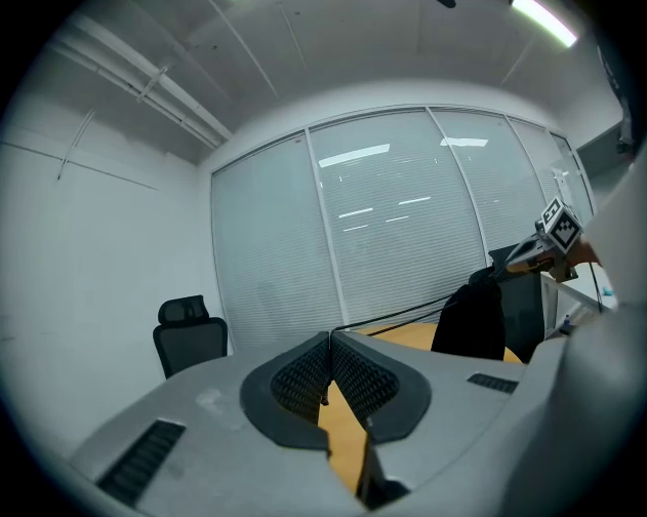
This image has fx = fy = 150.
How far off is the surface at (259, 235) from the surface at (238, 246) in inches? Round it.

9 in

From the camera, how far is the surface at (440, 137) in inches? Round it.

34 in

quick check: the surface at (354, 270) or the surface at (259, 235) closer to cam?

The surface at (354, 270)

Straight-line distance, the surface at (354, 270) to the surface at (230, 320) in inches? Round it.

46 in

